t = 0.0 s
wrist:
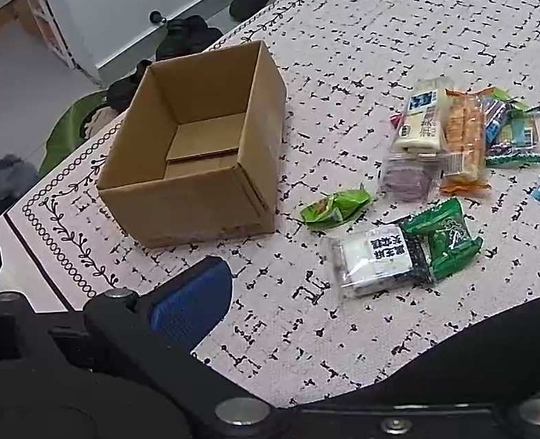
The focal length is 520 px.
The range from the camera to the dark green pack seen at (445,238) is 39.6 cm.
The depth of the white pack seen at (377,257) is 41.2 cm.
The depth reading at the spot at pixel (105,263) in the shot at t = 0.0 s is 54.3 cm.
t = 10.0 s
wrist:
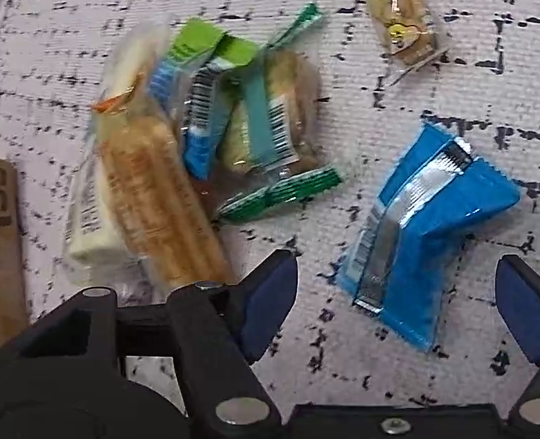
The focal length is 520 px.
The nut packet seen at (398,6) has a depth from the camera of 16.7 cm.
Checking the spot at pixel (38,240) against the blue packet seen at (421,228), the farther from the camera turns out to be the spot at pixel (38,240).
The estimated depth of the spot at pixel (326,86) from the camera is 20.0 cm.
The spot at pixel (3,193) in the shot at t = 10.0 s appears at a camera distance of 35.8 cm.
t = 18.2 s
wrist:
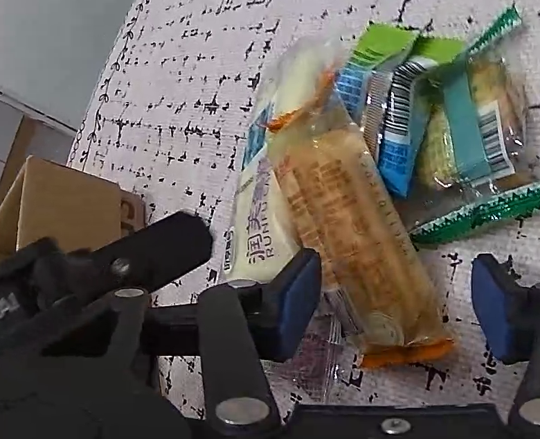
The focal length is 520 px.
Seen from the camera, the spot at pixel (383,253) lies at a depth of 15.4 cm.
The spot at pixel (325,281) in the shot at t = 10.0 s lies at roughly 18.8 cm from the camera.
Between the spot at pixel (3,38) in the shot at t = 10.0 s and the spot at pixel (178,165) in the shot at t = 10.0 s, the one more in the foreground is the spot at pixel (178,165) in the shot at t = 10.0 s.
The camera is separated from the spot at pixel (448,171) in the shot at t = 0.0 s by 44.4 cm.
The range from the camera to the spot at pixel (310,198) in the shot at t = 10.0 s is 19.7 cm.
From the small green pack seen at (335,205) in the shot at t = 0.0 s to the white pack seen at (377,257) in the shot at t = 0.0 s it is 7.6 cm.
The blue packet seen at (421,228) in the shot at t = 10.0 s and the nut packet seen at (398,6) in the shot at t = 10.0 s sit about 8.0 cm from each other.
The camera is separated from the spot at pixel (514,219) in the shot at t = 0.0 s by 41.4 cm.
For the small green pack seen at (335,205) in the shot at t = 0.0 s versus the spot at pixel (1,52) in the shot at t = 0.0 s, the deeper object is the spot at pixel (1,52) in the shot at t = 0.0 s.
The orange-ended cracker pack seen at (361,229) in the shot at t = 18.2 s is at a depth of 15.7 cm.
